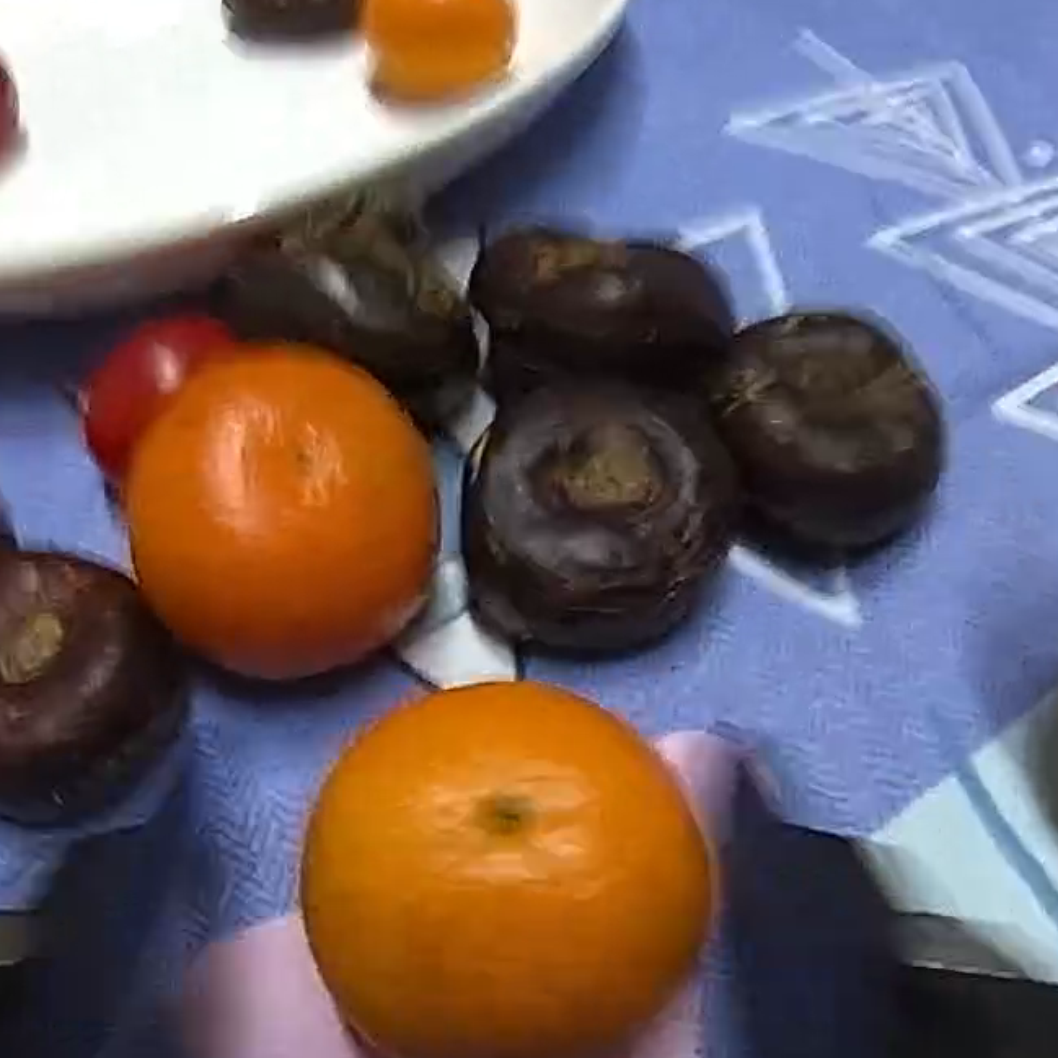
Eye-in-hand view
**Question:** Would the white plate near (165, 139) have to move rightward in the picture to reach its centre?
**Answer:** Yes

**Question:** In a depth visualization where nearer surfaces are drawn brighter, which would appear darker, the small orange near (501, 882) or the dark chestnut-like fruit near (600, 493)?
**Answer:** The dark chestnut-like fruit

